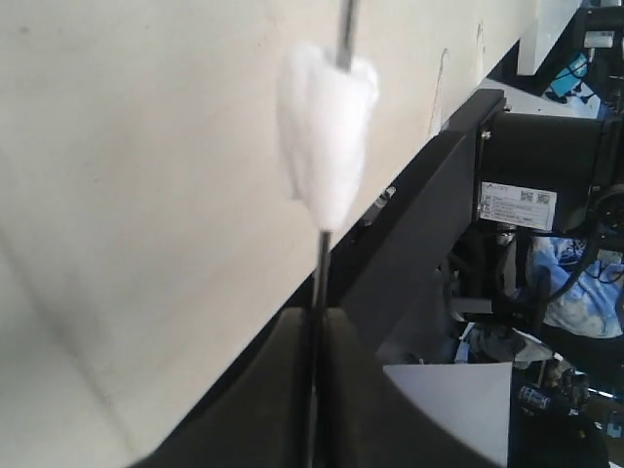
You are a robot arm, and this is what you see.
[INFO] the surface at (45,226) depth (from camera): 122 millimetres
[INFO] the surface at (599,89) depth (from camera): 1376 millimetres
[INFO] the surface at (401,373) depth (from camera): 311 millimetres
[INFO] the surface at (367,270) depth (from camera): 310 millimetres
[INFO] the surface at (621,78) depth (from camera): 1284 millimetres
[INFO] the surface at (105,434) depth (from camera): 146 millimetres
